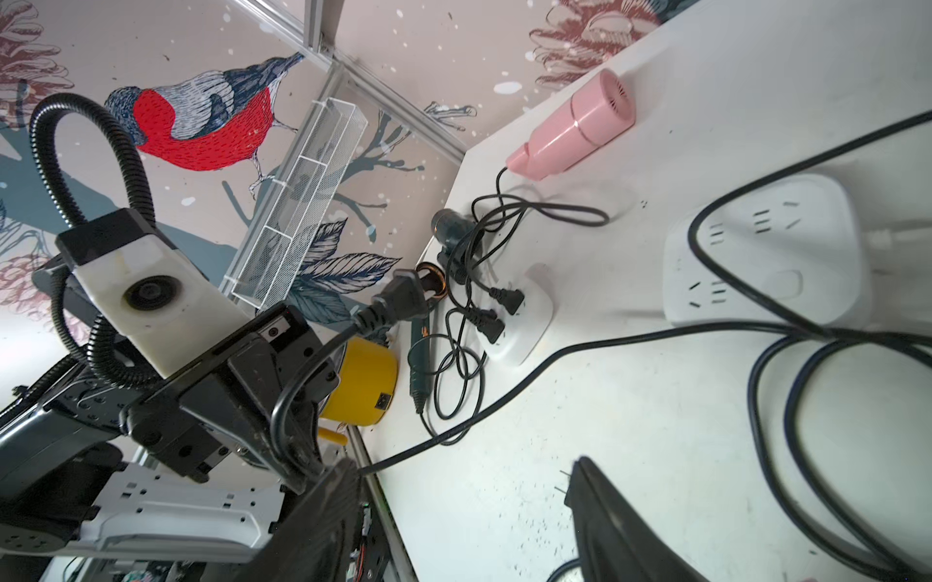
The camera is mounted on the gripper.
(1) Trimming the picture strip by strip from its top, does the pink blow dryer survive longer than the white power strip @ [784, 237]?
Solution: no
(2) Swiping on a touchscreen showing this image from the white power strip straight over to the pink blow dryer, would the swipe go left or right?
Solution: left
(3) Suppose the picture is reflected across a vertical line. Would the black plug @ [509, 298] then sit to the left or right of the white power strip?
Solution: right
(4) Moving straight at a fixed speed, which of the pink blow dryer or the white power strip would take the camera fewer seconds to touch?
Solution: the white power strip
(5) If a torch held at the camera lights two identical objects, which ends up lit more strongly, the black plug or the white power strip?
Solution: the white power strip
